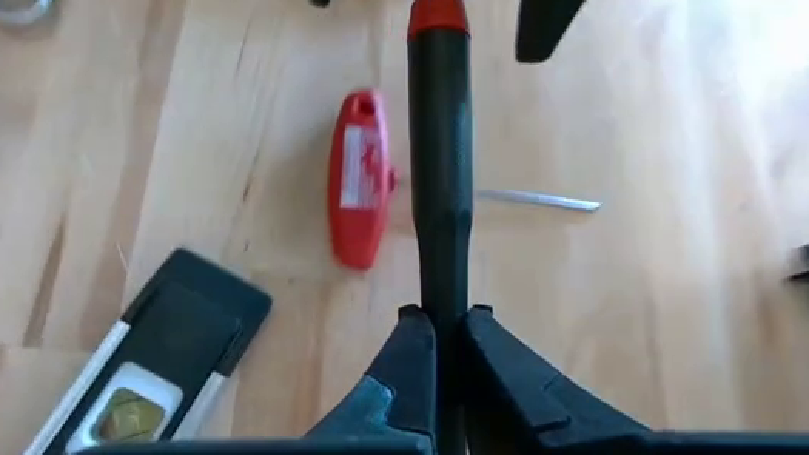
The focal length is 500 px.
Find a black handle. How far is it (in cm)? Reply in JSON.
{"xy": [438, 298], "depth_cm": 10.3}
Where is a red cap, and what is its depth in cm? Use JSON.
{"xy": [438, 13], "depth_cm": 10.8}
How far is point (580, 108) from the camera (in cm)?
25.1
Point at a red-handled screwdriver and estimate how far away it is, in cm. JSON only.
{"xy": [358, 176], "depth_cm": 19.7}
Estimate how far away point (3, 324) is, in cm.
16.8
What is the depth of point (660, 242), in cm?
24.1
